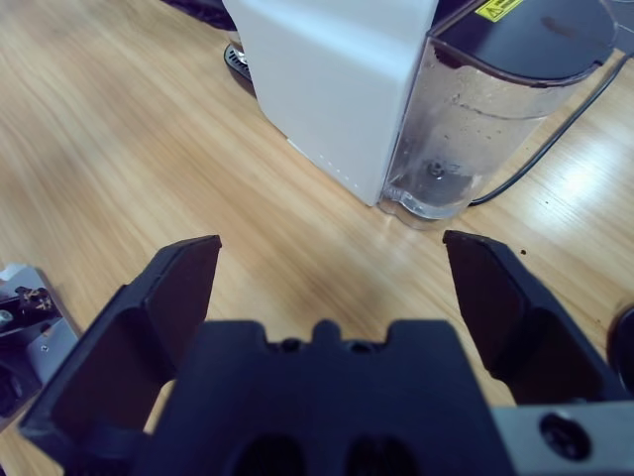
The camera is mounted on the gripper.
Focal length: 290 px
How far off is the spot at <247, 231> from whoever took this picture? No need to be exact. Tell me briefly. Roughly 29cm from the viewpoint.
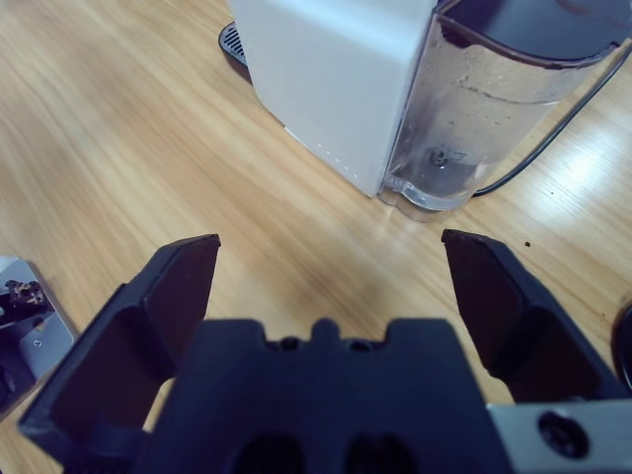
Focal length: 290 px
How far off is the spot at <540, 172> from whoever took this picture? No need to be exact. Tell me briefly. Roughly 29cm from the viewpoint.
